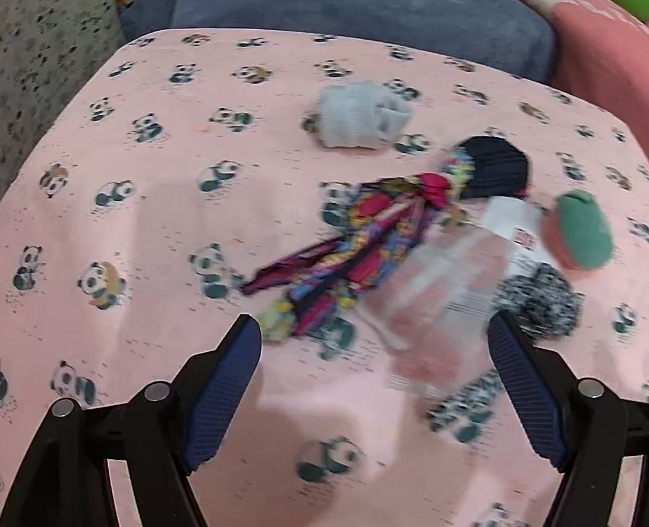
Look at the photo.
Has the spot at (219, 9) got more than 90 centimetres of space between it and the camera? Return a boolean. false
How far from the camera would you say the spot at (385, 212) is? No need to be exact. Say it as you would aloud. twenty centimetres
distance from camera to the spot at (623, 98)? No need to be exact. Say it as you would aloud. forty-one centimetres
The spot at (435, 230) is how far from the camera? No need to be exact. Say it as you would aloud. twenty-three centimetres
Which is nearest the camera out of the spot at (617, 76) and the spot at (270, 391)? the spot at (270, 391)
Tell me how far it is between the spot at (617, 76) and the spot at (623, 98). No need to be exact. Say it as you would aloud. four centimetres
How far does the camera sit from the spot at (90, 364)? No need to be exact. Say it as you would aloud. seventeen centimetres
